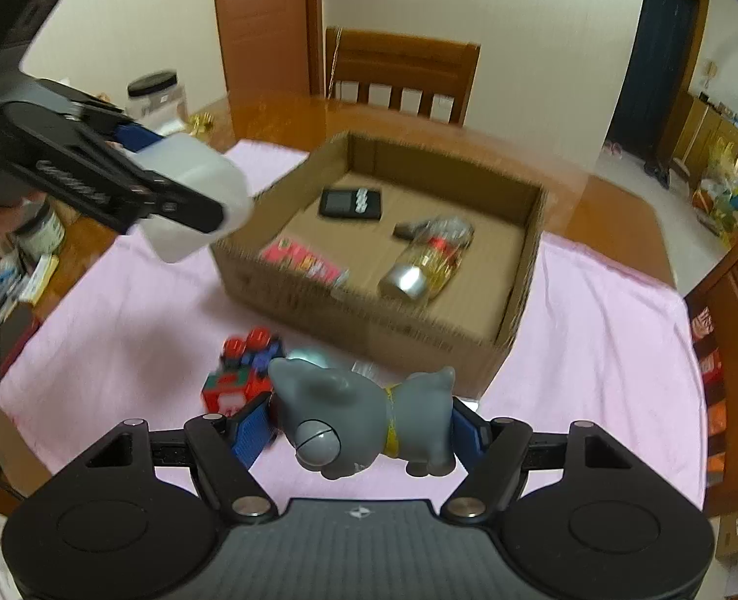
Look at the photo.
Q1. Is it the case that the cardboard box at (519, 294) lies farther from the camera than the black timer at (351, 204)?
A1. No.

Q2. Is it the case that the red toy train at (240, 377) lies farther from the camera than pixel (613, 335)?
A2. No.

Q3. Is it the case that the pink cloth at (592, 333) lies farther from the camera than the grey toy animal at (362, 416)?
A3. Yes.

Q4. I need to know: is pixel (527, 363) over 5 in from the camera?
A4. Yes.

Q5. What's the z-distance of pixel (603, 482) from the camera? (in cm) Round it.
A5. 5 cm.

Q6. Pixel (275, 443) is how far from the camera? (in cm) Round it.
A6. 25 cm.

